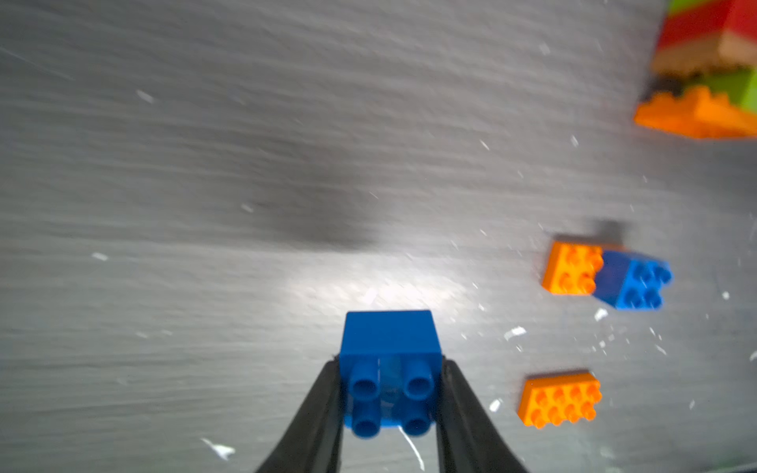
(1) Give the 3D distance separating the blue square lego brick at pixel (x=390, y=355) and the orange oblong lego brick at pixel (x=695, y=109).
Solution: Roughly 201 mm in a straight line.
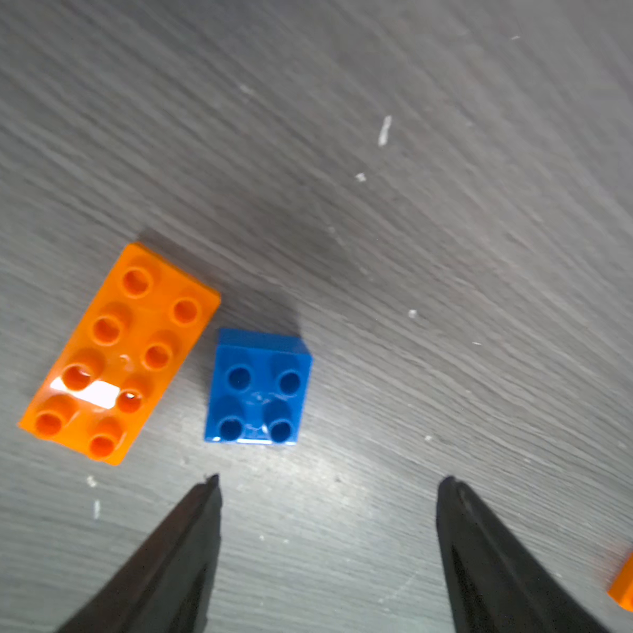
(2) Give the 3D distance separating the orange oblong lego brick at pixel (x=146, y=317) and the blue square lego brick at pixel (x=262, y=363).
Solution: Roughly 38 mm in a straight line.
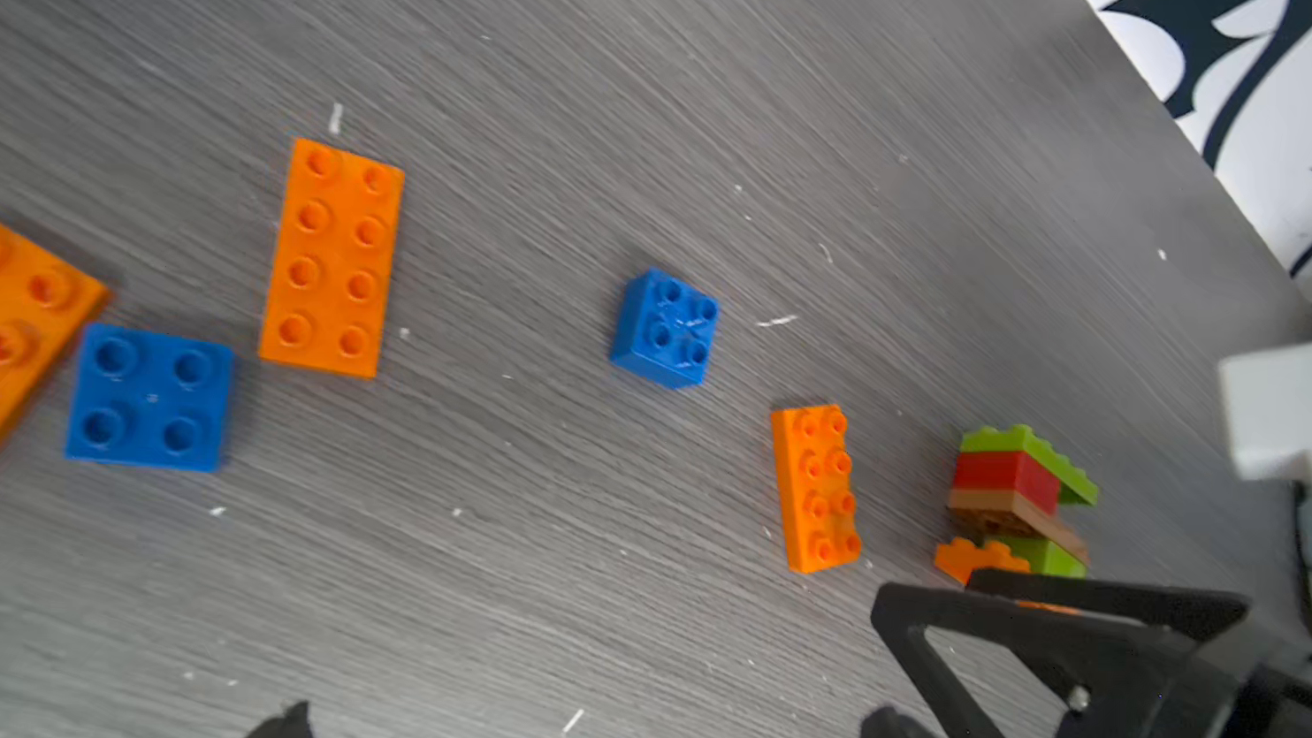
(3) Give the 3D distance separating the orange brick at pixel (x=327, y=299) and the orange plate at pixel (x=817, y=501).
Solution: Roughly 198 mm in a straight line.
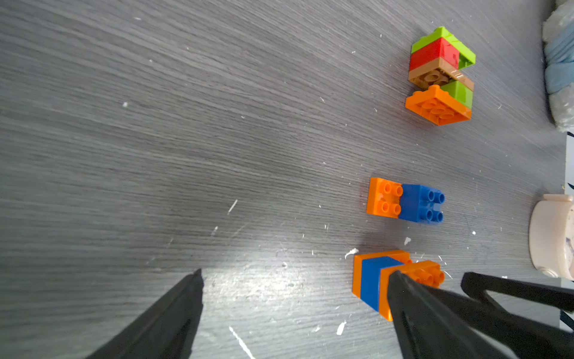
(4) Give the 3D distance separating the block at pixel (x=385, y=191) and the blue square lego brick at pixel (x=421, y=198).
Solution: Roughly 32 mm in a straight line.
